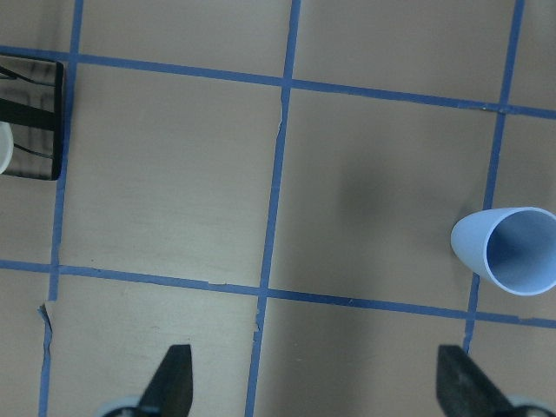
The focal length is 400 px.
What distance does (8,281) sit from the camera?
1.522 feet

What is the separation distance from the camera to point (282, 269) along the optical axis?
1.518ft

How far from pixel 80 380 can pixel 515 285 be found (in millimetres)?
484

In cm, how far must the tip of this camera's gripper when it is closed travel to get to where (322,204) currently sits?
30.6

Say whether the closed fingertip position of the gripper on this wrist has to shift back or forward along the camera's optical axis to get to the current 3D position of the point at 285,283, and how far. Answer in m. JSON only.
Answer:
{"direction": "forward", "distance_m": 0.303}

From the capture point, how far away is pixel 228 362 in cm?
46.8

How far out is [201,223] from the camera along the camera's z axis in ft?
1.510

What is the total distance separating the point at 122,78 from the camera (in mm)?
451

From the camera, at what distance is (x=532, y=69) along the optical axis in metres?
0.448

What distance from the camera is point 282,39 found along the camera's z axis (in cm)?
44.8

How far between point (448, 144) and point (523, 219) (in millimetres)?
113

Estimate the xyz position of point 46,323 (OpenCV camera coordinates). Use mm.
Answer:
(-274, 135, 466)

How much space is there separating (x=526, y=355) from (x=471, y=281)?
0.360 feet

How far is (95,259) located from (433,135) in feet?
1.351

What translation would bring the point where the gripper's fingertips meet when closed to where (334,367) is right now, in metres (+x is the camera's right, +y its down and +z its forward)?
(0.049, 0.127, 0.308)

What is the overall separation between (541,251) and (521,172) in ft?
0.350

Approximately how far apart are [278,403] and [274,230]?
204mm

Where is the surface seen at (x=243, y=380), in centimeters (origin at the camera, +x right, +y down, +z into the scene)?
(-4.5, 20.2, 46.9)

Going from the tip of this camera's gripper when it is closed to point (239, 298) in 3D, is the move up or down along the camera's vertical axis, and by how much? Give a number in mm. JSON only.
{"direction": "down", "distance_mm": 46}

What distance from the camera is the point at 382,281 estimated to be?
463mm

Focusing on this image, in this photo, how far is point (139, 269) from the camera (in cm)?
46.3

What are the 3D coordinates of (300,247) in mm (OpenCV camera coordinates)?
(21, 45, 461)
